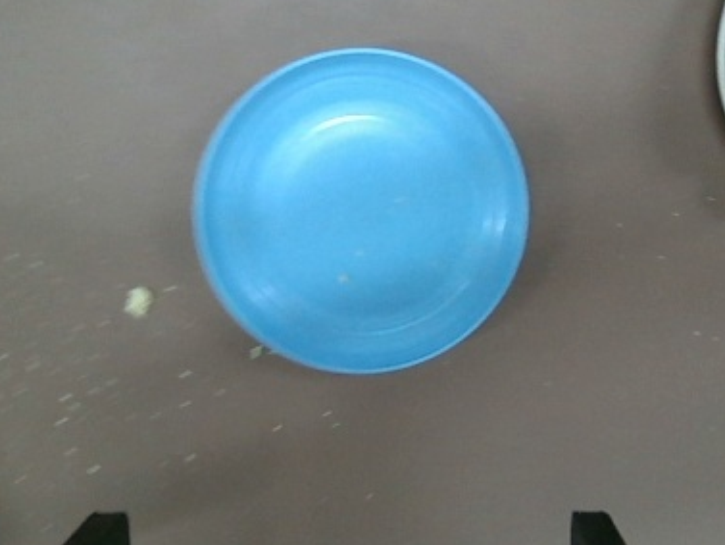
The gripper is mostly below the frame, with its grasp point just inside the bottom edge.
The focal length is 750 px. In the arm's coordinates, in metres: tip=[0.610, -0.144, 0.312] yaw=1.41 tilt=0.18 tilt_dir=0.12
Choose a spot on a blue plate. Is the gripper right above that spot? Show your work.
Blue plate: pixel (362, 208)
Spot straight below the gripper: (358, 218)
Gap right in the image ~ 0.003 m
Gap up in the image ~ 0.006 m
Image right, in the arm's axes = (cos(yaw), sin(yaw)) = (cos(1.41), sin(1.41)) = (0.160, 0.987)
Image up, in the arm's axes = (-sin(yaw), cos(yaw)) = (-0.987, 0.160)
Move = gap right * image right + gap up * image up = 0.003 * (0.160, 0.987) + 0.006 * (-0.987, 0.160) = (-0.005, 0.004) m
Goal = tip + move = (0.610, -0.144) + (-0.005, 0.004) = (0.605, -0.140) m
Length of the move = sqrt((-0.005)**2 + 0.004**2) = 0.006 m
Lined up (within 0.02 m)? 0.006 < 0.02, so yes
